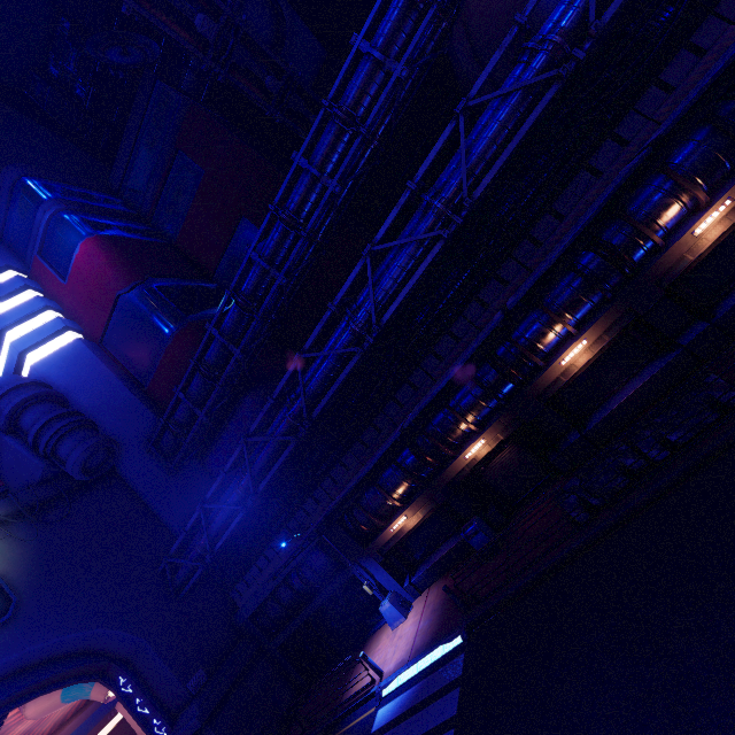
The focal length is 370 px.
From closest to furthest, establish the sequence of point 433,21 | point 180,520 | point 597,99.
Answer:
point 597,99 → point 433,21 → point 180,520

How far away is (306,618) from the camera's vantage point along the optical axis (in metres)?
19.3

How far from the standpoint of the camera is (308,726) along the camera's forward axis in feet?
53.8

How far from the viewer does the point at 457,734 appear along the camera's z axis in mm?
8891

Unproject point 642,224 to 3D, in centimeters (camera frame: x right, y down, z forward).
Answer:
(853, -443, 1139)

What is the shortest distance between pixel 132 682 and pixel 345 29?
60.8 metres

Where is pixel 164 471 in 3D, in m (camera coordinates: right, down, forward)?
(-13.39, 6.87, 24.28)

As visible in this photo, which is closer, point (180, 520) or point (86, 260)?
point (180, 520)

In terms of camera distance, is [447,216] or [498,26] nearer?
[447,216]

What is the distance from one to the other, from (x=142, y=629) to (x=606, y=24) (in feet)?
99.2

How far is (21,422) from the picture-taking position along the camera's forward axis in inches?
830

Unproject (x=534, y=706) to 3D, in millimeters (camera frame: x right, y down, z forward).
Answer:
(3485, 7077, 7664)

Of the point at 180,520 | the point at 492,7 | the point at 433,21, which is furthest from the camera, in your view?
the point at 180,520

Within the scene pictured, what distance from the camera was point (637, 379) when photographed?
12.3 m

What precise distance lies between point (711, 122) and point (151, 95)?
128 feet

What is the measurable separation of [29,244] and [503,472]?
37.4 metres

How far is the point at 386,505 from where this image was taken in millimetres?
16703

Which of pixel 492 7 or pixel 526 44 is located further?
pixel 492 7

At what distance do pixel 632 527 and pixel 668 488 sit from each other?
1.30 m

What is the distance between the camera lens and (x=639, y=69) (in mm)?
10469

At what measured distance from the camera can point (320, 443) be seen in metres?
17.2

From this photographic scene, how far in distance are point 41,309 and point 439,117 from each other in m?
35.9

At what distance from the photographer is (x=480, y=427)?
14.7 m
